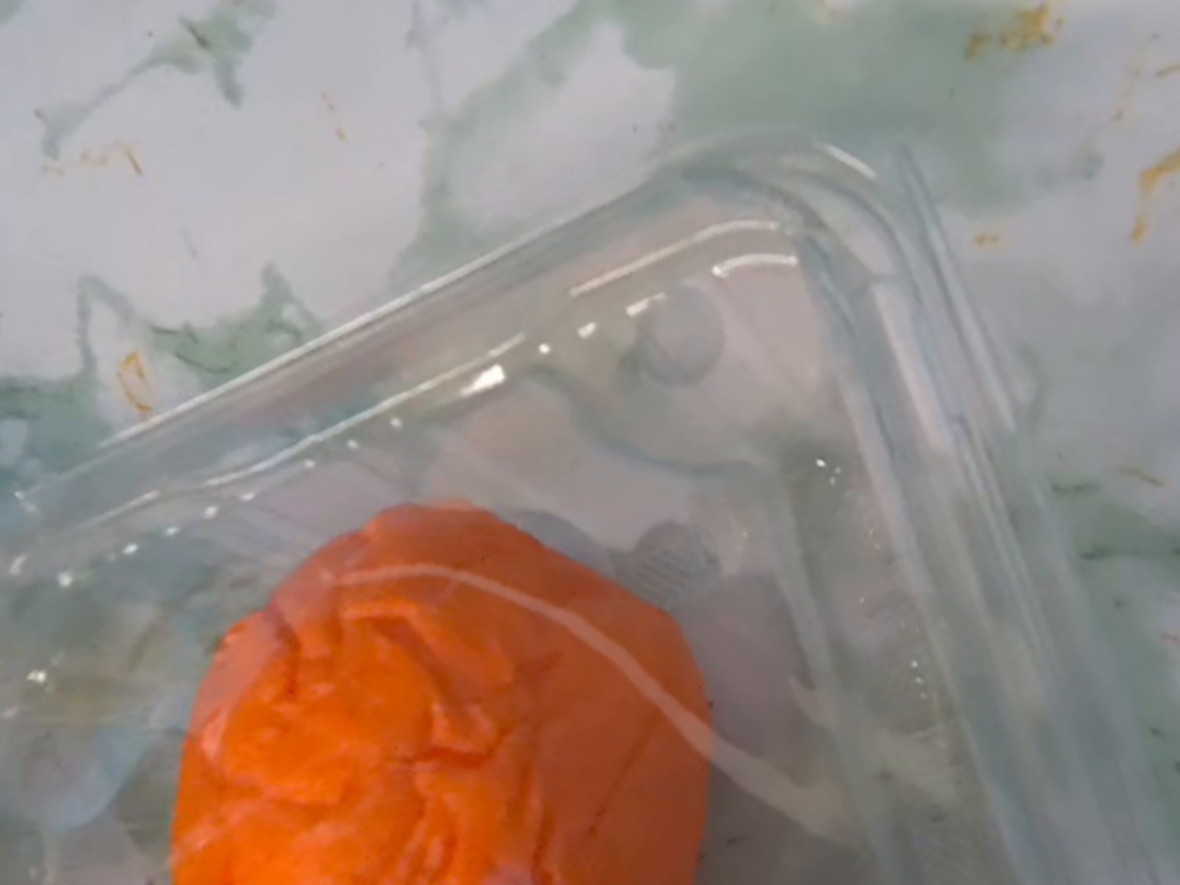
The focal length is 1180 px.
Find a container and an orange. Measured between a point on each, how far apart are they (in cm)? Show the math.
Container: pixel (700, 386), depth ≈ 18.4 cm
Orange: pixel (442, 766), depth ≈ 13.4 cm
Offset in the image plane ≈ 5.6 cm
Depth offset = 18.4 - 13.4 = 5.0 cm
Straight-line distance = sqrt(offset in the image plane^2 + depth offset^2) = sqrt(5.6^2 + 5.0^2) = 7.5 cm
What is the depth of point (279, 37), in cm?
21.1
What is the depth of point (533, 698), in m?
0.137
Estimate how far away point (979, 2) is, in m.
0.179
